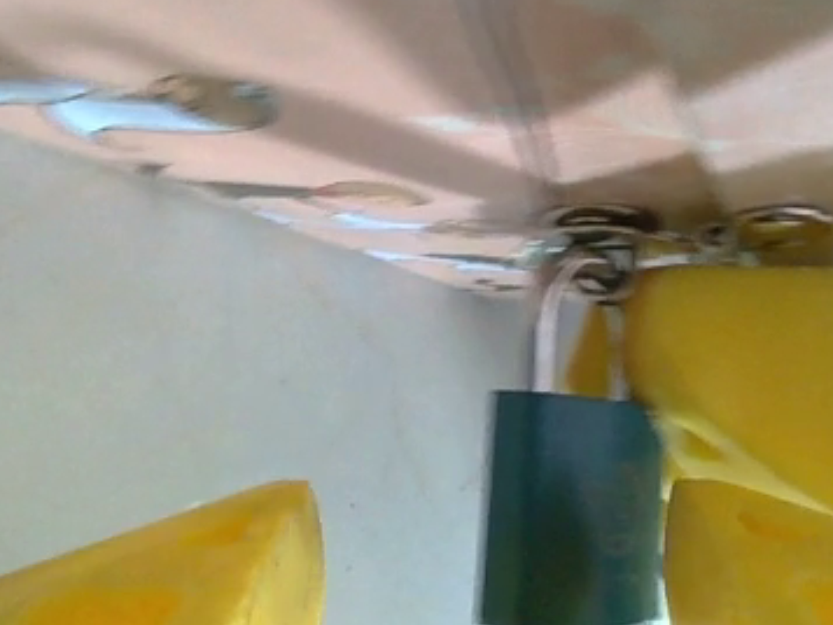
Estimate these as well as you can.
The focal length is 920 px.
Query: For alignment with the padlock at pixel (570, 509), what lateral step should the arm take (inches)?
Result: right 0.3
